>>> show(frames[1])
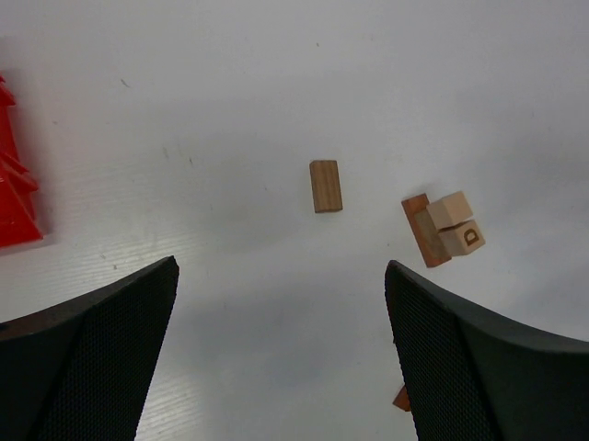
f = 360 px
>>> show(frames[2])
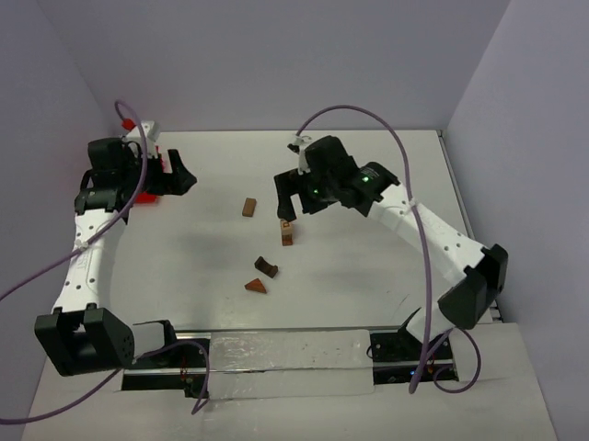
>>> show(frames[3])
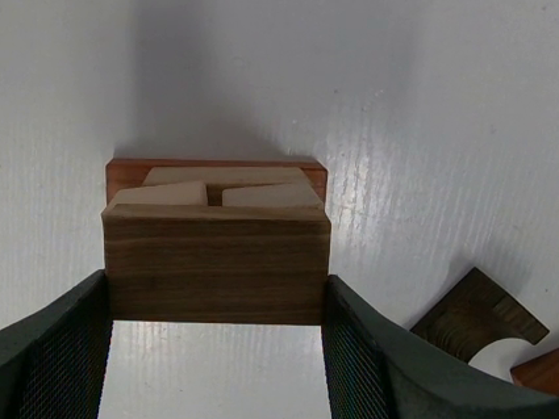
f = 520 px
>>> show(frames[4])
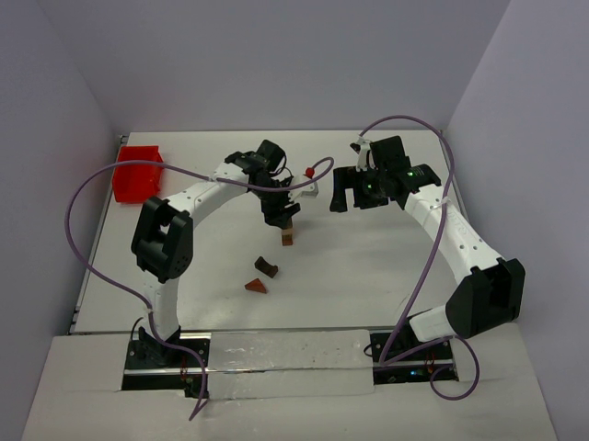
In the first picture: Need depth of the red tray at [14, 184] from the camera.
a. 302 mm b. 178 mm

a. 302 mm

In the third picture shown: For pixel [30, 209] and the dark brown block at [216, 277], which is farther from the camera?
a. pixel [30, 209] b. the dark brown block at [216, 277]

a. pixel [30, 209]

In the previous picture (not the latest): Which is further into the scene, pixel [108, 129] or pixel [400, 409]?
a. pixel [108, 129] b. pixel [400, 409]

a. pixel [108, 129]

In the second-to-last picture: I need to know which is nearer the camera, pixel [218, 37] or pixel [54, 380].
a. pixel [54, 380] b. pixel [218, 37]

a. pixel [54, 380]

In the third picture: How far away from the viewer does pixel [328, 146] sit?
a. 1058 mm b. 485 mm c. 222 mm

c. 222 mm

